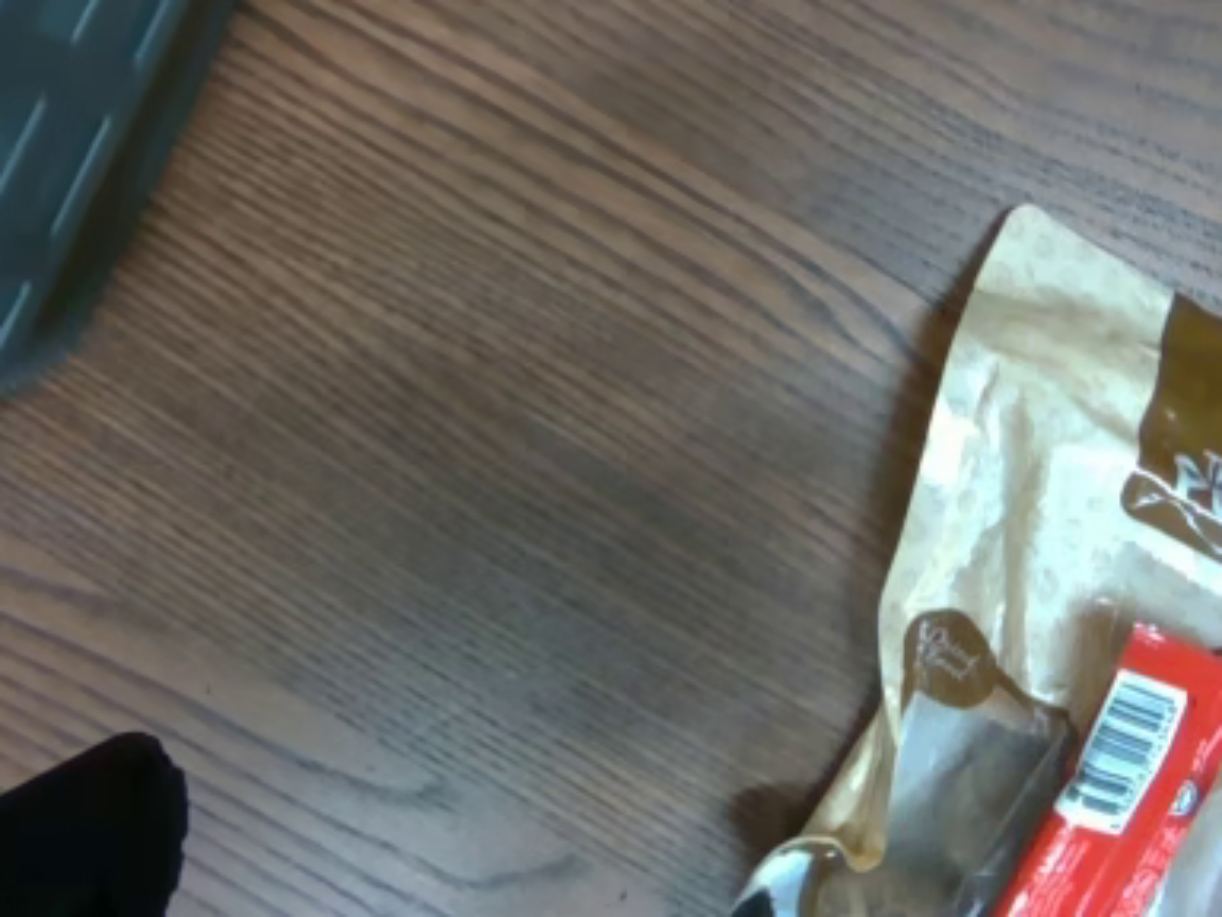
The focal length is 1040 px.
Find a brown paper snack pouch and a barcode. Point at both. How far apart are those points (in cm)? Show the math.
Brown paper snack pouch: at (1169, 485), depth ≈ 21.2 cm
Barcode: at (1144, 708), depth ≈ 20.3 cm
Difference across the image ≈ 4.4 cm
Depth difference = 21.2 - 20.3 = 0.9 cm
Straight-line distance = √(difference across the image² + depth difference²) = √(4.4² + 0.9²) = 4.5 cm
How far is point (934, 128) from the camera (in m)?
0.241
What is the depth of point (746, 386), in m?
0.247
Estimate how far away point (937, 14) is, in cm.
23.8
